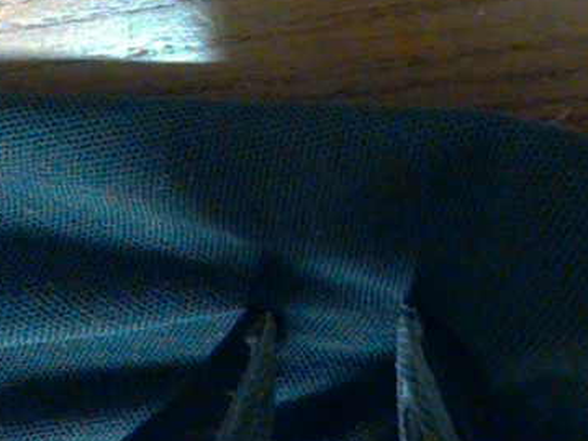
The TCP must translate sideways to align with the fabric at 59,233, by 1.8 in to the left.
